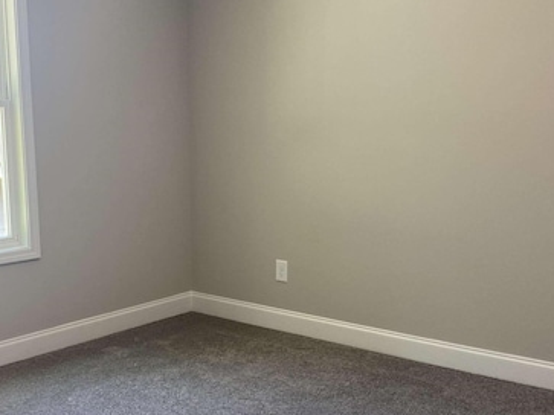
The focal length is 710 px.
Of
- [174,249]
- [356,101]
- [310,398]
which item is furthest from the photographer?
[174,249]

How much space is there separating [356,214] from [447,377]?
976mm

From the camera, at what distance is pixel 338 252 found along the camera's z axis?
394 cm

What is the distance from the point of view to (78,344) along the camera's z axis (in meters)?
3.89

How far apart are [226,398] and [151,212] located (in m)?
1.55

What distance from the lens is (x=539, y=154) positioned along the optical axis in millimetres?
3254

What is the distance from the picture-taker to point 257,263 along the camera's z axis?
430 cm

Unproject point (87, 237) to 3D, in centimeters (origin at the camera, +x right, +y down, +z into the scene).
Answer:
(-108, 17, 395)

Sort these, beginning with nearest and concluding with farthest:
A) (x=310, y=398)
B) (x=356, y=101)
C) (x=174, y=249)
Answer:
(x=310, y=398)
(x=356, y=101)
(x=174, y=249)

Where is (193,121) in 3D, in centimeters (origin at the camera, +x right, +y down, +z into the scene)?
(-54, -55, 451)

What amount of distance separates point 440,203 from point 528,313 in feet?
2.18

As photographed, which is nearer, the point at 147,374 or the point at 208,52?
the point at 147,374

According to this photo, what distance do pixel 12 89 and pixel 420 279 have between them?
7.54ft

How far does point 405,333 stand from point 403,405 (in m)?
0.68

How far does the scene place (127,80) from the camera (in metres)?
4.12

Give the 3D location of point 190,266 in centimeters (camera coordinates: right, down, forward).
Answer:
(-57, 39, 460)

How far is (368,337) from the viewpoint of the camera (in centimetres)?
385

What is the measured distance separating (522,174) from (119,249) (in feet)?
7.35

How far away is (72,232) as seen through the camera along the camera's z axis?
12.7ft

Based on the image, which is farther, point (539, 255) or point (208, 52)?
point (208, 52)

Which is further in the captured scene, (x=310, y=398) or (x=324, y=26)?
(x=324, y=26)

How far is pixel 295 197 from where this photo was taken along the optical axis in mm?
4083

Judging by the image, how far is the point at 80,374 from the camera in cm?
341
